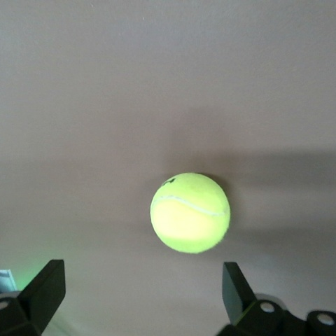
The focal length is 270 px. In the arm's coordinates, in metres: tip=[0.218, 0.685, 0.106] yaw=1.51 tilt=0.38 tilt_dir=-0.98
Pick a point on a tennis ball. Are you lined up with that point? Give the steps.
Tennis ball: at (190, 212)
Going straight down, the gripper lands at: (163, 235)
Offset right in the picture: about 0.019 m
Offset up in the picture: about 0.021 m
Picture right, in the arm's axes = (cos(yaw), sin(yaw)) = (cos(1.51), sin(1.51)) = (0.061, 0.998)
Picture up, in the arm's axes = (-sin(yaw), cos(yaw)) = (-0.998, 0.061)
Move = offset right * picture right + offset up * picture up = 0.019 * (0.061, 0.998) + 0.021 * (-0.998, 0.061) = (-0.020, 0.020) m
Goal = tip + move = (0.218, 0.685) + (-0.020, 0.020) = (0.198, 0.705) m
Distance to move = sqrt((-0.020)^2 + 0.020^2) = 0.028 m
Lined up (within 0.02 m)? 0.028 >= 0.02, so no
